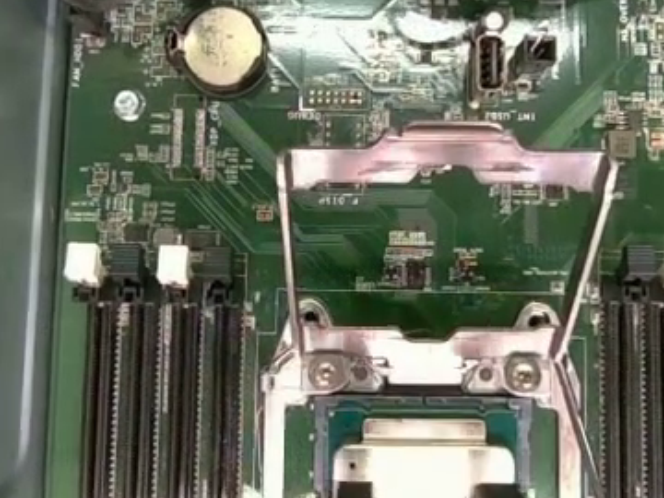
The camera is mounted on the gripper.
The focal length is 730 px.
**Question:** So how far away from us is point 371,104 in this picture in centimetres?
**Answer:** 18.2 centimetres.

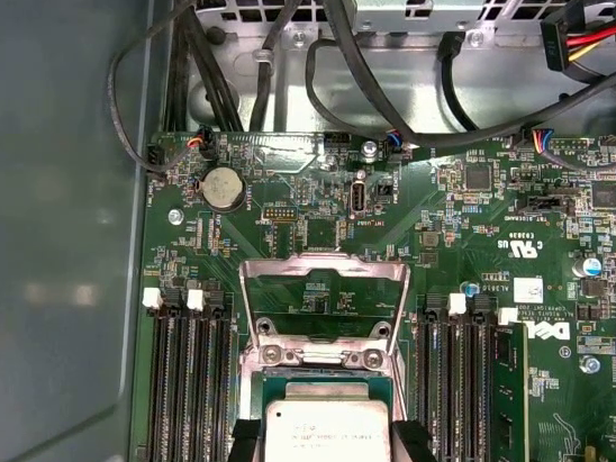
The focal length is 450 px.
**Question:** So how far away from us is point 351,300 in this picture in centimetres?
**Answer:** 21.0 centimetres.

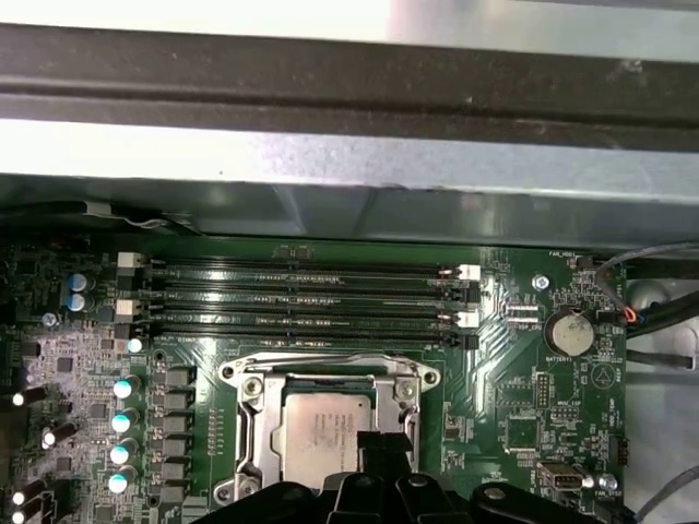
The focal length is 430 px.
**Question:** So how far away from us is the cpu at 321,432 in this picture in centimetres?
**Answer:** 19.3 centimetres.

